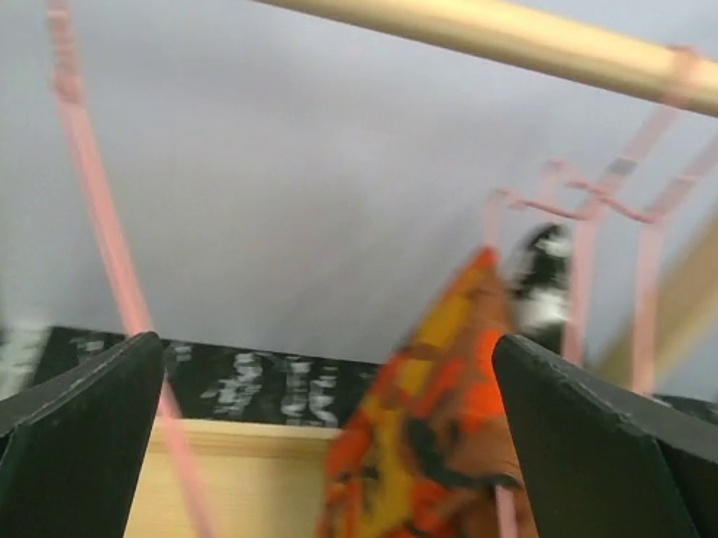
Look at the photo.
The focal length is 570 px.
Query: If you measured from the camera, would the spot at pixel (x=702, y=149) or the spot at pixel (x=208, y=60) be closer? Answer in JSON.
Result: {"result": "spot at pixel (x=208, y=60)"}
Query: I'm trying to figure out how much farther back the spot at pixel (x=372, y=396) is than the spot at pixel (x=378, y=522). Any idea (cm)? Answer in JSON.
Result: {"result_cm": 12.8}
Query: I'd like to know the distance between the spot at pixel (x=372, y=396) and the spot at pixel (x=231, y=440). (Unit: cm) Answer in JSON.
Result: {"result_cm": 19.9}
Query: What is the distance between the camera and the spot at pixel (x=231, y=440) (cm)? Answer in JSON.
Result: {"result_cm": 65.6}
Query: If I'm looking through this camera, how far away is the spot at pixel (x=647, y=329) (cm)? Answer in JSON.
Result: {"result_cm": 46.2}
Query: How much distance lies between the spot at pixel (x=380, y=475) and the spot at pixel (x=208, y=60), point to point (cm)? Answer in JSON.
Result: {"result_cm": 41.2}
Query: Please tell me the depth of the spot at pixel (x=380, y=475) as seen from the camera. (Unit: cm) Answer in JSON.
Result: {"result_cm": 45.4}
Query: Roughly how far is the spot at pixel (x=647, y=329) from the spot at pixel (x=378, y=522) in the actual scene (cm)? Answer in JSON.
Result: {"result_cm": 26.3}
